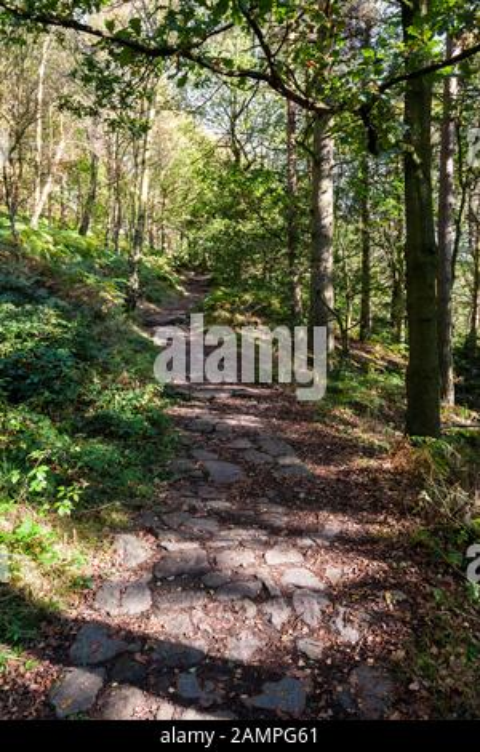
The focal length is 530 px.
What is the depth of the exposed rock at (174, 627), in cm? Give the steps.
Endpoints: (160, 624), (192, 624)
Real span ≈ 20.9 cm
Apparent span = 192 - 160 = 32 px
Distance = focal length * real span / apparent span = 530 * 20.9 / 32 = 346.2 cm
